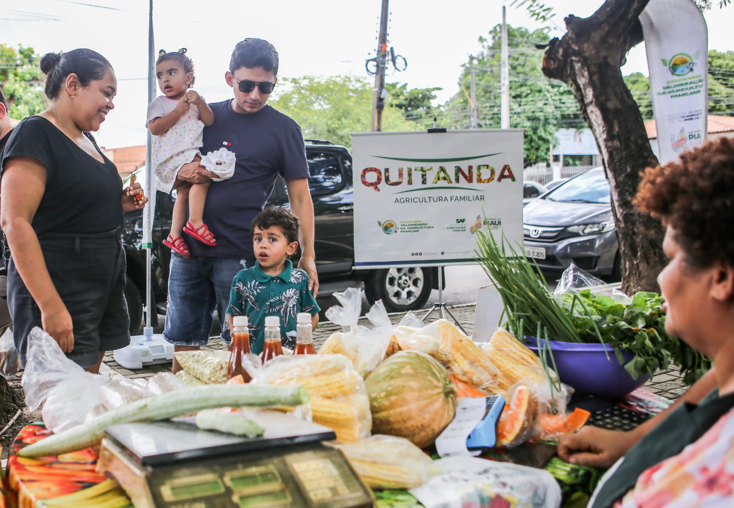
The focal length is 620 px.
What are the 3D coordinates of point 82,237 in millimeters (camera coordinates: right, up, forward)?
(-1181, 69, 2582)

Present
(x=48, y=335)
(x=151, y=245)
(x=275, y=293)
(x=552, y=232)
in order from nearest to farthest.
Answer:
(x=48, y=335) → (x=275, y=293) → (x=151, y=245) → (x=552, y=232)

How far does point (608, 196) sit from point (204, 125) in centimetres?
804

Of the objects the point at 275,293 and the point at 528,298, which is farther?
the point at 275,293

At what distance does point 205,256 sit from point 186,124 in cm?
77

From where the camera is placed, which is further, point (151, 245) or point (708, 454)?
point (151, 245)

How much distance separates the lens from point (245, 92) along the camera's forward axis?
308cm

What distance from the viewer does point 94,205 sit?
260 cm

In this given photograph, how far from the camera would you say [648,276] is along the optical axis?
19.5 ft

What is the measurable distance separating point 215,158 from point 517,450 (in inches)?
85.0

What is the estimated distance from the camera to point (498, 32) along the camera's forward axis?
50.4m

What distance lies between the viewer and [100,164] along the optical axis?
2.66 metres

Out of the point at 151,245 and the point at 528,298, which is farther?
the point at 151,245

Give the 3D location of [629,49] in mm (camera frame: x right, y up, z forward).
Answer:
(2669, 2075, 6316)

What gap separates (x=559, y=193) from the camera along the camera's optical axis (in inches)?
417

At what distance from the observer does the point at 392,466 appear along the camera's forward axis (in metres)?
1.30

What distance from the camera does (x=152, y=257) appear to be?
5.89 m

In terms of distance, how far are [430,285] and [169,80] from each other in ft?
15.4

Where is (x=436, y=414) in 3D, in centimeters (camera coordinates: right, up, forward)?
(17, -40, 154)

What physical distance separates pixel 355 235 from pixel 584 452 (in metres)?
4.38

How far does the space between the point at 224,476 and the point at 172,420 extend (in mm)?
269

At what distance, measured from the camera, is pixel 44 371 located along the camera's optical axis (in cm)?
170

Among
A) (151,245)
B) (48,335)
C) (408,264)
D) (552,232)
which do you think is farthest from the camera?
(552,232)
